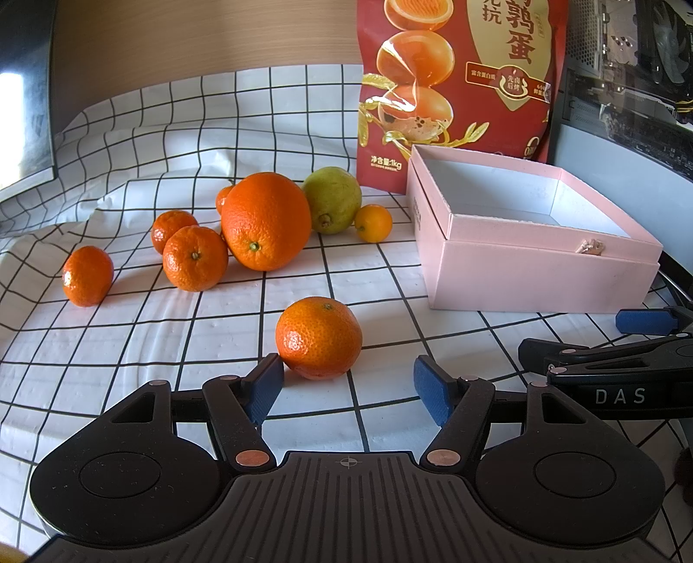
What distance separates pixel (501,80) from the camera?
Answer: 27.9 cm
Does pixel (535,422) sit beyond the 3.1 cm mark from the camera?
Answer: yes
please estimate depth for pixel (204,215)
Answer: 33.2 cm
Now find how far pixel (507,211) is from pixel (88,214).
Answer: 52.0 cm
